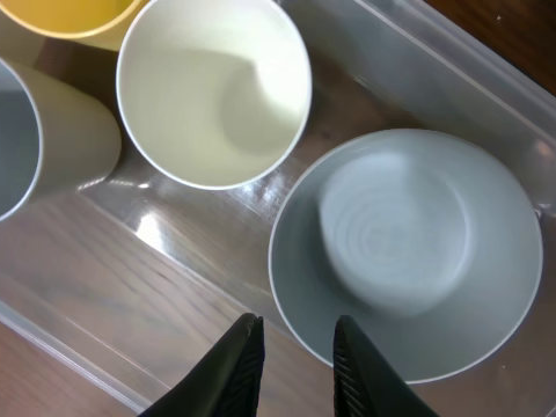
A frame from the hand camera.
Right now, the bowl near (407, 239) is fifteen centimetres from the gripper tips.
